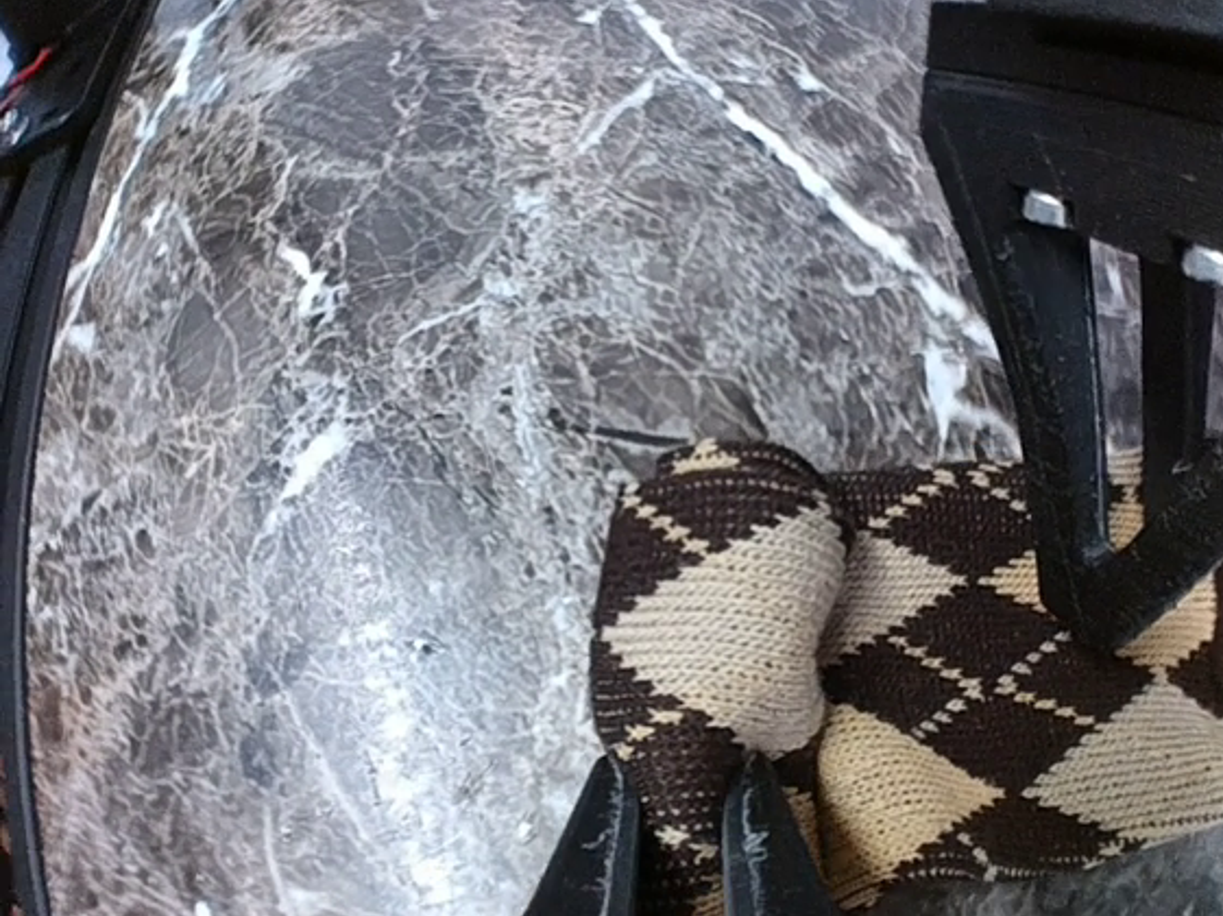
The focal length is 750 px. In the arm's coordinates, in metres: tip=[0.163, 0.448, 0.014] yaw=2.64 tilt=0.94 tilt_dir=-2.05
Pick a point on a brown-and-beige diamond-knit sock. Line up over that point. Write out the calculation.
Brown-and-beige diamond-knit sock: pixel (796, 563)
Where the gripper would land: (683, 789)
Gap right in the image ≈ 0.015 m
Gap up in the image ≈ 0.027 m
Image right, in the arm's axes = (cos(yaw), sin(yaw)) = (cos(2.64), sin(2.64)) = (-0.877, 0.481)
Image up, in the arm's axes = (-sin(yaw), cos(yaw)) = (-0.481, -0.877)
Move = gap right × image right + gap up × image up = 0.015 × (-0.877, 0.481) + 0.027 × (-0.481, -0.877) = (-0.026, -0.016) m
Target = tip + move = (0.163, 0.448) + (-0.026, -0.016) = (0.137, 0.432) m
Length of the move = √((-0.026)² + (-0.016)²) = 0.031 m
Lined up already (within 0.02 m)? 0.031 ≥ 0.02, so no
